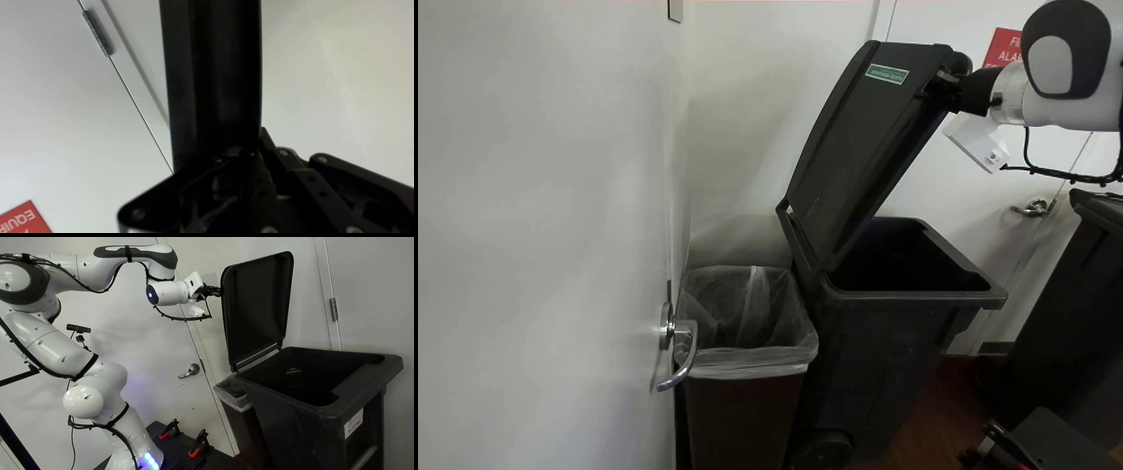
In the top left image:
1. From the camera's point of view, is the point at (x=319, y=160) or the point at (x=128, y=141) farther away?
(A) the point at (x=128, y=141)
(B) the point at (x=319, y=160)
(A)
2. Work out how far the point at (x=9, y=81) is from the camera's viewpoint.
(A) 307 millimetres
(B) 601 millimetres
(B)
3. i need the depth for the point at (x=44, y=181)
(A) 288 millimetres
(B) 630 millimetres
(B)
